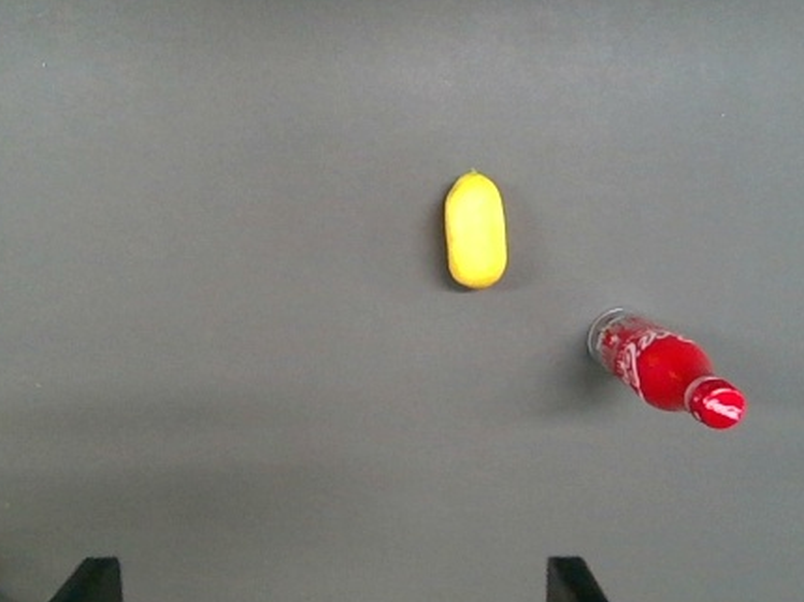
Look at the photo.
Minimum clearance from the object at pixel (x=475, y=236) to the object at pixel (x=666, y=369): 3.6 inches
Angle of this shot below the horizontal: 80°
